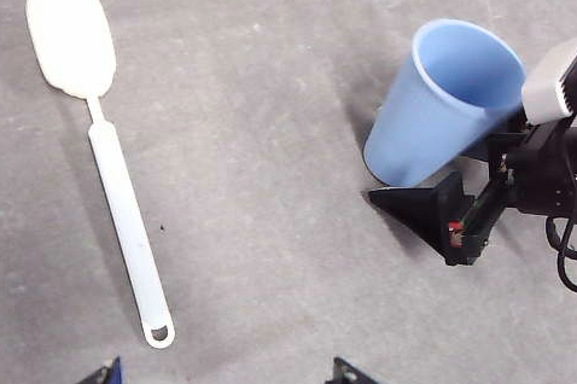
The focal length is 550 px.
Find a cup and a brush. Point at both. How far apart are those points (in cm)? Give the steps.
Cup: pixel (435, 110), depth ≈ 36.2 cm
Brush: pixel (118, 195), depth ≈ 37.8 cm
Gap across the image ≈ 21.8 cm
Depth gap = 37.8 - 36.2 = 1.6 cm
Total distance = √(gap across the image² + depth gap²) = √(21.8² + 1.6²) = 21.9 cm
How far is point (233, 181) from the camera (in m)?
0.420
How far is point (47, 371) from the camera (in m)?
0.337
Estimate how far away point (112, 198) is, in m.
0.378
